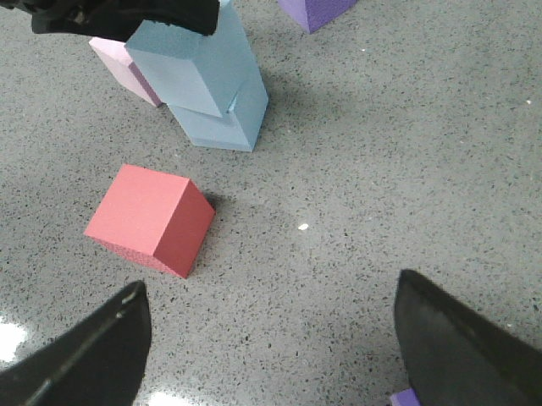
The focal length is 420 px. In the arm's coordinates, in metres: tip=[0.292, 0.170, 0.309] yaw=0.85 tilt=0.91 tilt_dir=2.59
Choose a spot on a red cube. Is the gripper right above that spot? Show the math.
Red cube: at (153, 216)
Going straight down, the gripper lands at: (343, 385)
Gap right in the picture ≈ -0.116 m
Gap up in the picture ≈ 0.107 m
Picture right, in the arm's axes = (cos(yaw), sin(yaw)) = (cos(0.85), sin(0.85)) = (0.660, 0.751)
Picture up, in the arm's axes = (-sin(yaw), cos(yaw)) = (-0.751, 0.660)
Move = gap right × picture right + gap up × picture up = -0.116 × (0.660, 0.751) + 0.107 × (-0.751, 0.660) = (-0.157, -0.016) m
Goal = tip + move = (0.292, 0.170) + (-0.157, -0.016) = (0.135, 0.154) m
Length of the move = √((-0.157)² + (-0.016)²) = 0.158 m
Lined up (within 0.02 m)? 0.158 ≥ 0.02, so no
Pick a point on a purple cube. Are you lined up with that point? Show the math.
Purple cube: at (311, 14)
Going straight down, the gripper lands at: (343, 385)
Gap right in the picture ≈ 0.006 m (measured in the arm's xy plane; from this camera angle, the point appears left of the landing spot)
Gap up in the picture ≈ 0.329 m
Picture right, in the arm's axes = (cos(yaw), sin(yaw)) = (cos(0.85), sin(0.85)) = (0.660, 0.751)
Picture up, in the arm's axes = (-sin(yaw), cos(yaw)) = (-0.751, 0.660)
Move = gap right × picture right + gap up × picture up = 0.006 × (0.660, 0.751) + 0.329 × (-0.751, 0.660) = (-0.243, 0.222) m
Goal = tip + move = (0.292, 0.170) + (-0.243, 0.222) = (0.049, 0.392) m
Length of the move = √((-0.243)² + 0.222²) = 0.329 m
Lined up (within 0.02 m)? 0.329 ≥ 0.02, so no
